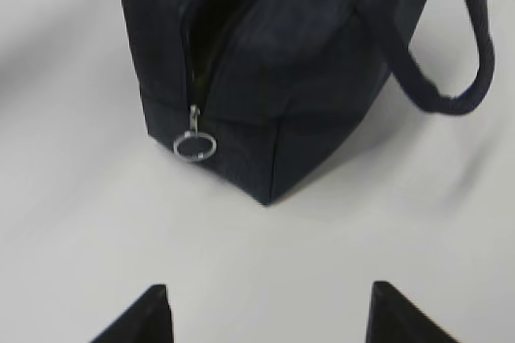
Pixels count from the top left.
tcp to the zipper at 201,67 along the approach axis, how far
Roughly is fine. 20 cm or so.
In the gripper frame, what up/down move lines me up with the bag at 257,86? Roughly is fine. The gripper's vertical error to the bag at 257,86, expressed in its own frame, is 3 cm up.
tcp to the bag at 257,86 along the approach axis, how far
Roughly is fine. 18 cm or so.
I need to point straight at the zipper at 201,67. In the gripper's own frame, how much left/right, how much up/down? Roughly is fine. Go 4 cm to the left and 4 cm up.
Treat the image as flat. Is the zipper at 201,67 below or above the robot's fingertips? In the image, the zipper at 201,67 is above the robot's fingertips.
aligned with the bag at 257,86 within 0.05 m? Yes
